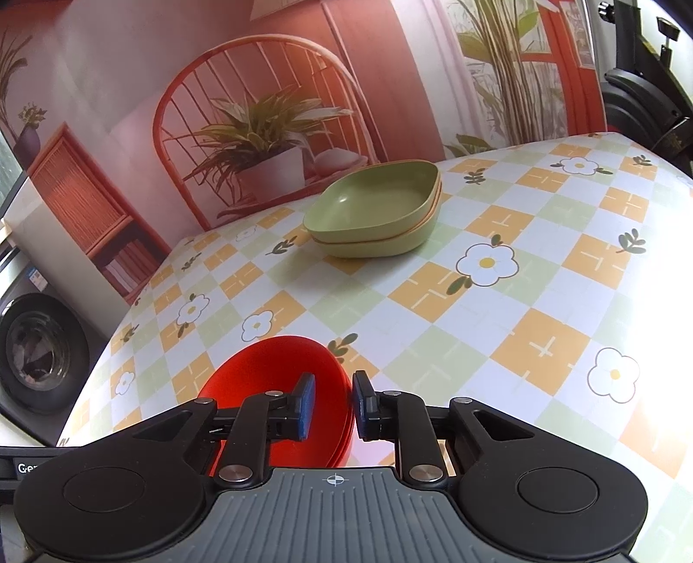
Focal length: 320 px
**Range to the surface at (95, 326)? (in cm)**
Approximately 127.8 centimeters.

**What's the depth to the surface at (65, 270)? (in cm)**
Looks like 106.1 centimeters.

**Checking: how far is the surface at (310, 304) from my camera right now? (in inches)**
Depth: 13.1 inches.

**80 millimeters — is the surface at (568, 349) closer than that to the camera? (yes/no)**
No.

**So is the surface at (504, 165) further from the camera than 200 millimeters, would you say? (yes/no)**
Yes.

